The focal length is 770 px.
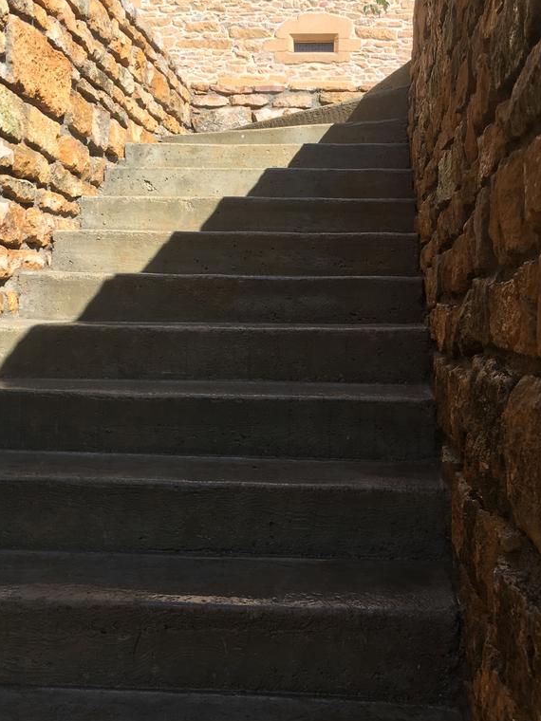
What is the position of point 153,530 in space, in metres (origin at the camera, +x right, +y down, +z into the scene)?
(-0.34, 0.49, 2.19)

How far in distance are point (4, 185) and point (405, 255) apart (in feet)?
5.51

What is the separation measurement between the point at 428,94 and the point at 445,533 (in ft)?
6.03

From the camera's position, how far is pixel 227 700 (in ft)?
5.79

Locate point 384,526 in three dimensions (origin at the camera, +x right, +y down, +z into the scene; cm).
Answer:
(32, 46, 210)

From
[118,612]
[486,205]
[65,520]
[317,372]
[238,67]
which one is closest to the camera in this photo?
[486,205]

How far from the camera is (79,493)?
2.21 m

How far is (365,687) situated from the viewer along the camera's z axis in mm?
1765

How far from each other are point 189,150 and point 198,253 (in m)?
1.27

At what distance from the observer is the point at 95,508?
2.20 m

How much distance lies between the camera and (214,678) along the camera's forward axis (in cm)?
181

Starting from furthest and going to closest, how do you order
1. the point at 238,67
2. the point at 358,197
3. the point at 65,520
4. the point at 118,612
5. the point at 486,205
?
1. the point at 238,67
2. the point at 358,197
3. the point at 65,520
4. the point at 118,612
5. the point at 486,205

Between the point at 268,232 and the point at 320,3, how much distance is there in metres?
7.35

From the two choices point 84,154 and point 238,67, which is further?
point 238,67

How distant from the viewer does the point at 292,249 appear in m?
3.47

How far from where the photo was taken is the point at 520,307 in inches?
47.3

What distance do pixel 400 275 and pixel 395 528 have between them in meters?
1.48

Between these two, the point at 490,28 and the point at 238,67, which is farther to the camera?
the point at 238,67

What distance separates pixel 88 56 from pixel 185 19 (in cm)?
658

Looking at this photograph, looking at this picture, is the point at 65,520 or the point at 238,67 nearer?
the point at 65,520

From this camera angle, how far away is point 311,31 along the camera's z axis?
9.79 m

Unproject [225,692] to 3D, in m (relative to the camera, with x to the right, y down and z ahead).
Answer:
(-0.11, 0.80, 1.80)

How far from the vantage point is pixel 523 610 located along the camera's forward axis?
1097 millimetres
